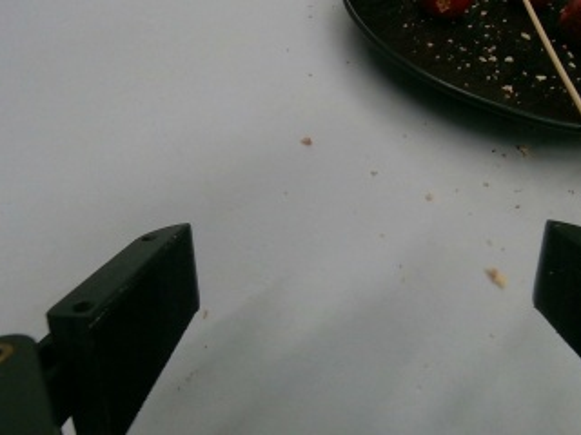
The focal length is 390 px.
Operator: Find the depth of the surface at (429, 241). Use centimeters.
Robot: 14.0 centimeters
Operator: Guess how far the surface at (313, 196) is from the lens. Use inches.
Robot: 6.0 inches
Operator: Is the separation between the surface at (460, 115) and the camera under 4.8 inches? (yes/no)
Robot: no
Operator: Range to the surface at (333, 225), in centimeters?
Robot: 14.4 centimeters
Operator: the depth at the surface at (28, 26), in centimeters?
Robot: 21.4 centimeters
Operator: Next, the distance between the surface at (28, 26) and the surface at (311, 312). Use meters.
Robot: 0.212 meters
